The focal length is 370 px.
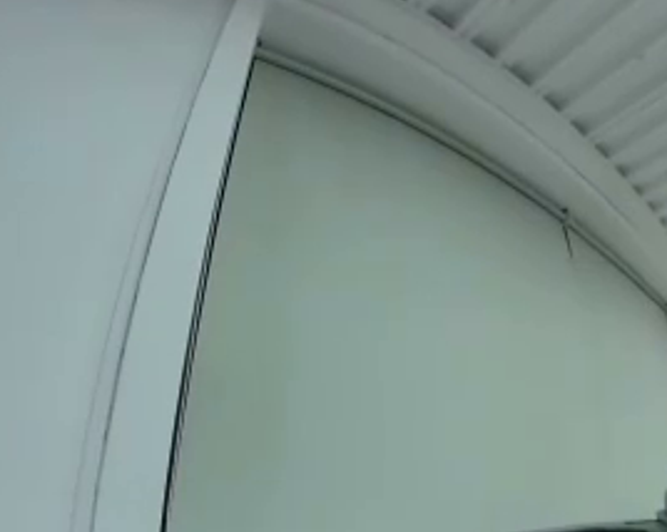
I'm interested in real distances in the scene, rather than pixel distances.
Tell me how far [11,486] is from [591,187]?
111.63 inches

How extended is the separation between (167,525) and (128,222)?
609 millimetres

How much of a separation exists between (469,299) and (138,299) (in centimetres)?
113.7

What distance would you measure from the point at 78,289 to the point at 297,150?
89.0 centimetres

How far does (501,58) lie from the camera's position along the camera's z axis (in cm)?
190.0

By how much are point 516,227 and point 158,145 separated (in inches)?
64.19

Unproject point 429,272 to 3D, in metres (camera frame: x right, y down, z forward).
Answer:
(0.329, 0.015, 1.311)

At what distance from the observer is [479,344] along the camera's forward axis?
1.28 metres

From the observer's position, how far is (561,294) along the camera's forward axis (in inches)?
70.81

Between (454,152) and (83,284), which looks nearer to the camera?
(83,284)

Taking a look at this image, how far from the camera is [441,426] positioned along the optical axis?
1.03 metres

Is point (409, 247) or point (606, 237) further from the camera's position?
point (606, 237)

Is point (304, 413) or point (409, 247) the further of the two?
point (409, 247)

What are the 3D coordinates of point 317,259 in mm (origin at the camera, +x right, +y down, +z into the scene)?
(-46, -19, 1093)

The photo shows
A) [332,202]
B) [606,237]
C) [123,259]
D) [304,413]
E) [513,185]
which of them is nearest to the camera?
[123,259]

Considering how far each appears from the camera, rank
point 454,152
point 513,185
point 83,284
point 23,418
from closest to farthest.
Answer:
point 23,418, point 83,284, point 454,152, point 513,185

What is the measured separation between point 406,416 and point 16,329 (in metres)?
0.94

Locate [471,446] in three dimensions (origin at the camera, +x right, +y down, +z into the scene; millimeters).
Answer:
(449, 540, 1058)

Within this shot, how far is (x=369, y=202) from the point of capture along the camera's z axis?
4.353ft

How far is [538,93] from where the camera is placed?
2015 mm

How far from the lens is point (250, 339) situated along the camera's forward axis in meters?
0.87

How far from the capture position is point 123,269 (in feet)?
2.02

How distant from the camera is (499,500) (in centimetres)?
102.0
